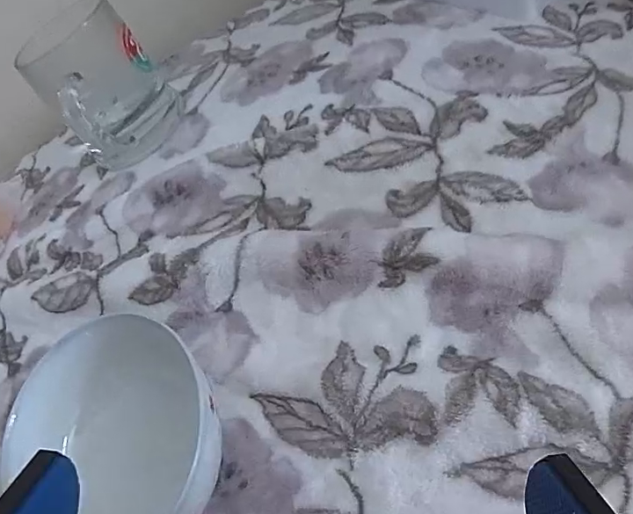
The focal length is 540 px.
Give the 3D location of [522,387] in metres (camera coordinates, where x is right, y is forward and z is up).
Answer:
(0.081, 0.195, -0.049)

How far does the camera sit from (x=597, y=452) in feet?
0.558

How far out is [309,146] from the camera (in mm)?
316

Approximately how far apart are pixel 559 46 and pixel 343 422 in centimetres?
25.8

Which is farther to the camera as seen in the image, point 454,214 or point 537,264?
point 454,214

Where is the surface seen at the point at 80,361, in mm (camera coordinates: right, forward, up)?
(-111, 233, -48)

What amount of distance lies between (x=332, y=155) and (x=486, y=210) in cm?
9.8

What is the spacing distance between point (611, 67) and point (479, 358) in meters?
0.198

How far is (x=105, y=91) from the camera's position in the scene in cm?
33.3

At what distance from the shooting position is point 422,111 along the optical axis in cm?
30.2

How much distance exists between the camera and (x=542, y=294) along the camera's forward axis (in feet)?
0.700

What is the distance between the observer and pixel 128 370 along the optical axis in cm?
23.1

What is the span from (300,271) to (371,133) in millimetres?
98

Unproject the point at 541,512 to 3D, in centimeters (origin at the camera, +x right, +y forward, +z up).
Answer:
(4.6, 9.3, -5.1)

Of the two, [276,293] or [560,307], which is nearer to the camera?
[560,307]

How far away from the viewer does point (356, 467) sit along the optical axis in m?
0.203

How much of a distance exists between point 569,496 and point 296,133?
0.897 ft

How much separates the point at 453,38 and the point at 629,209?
0.573 feet

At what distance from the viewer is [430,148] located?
28.3 centimetres

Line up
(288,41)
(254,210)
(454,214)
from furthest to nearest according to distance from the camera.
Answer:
(288,41)
(254,210)
(454,214)

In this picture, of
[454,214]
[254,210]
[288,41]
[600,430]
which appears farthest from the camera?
[288,41]

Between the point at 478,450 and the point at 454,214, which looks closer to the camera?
the point at 478,450

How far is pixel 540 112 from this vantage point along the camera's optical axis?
271 mm
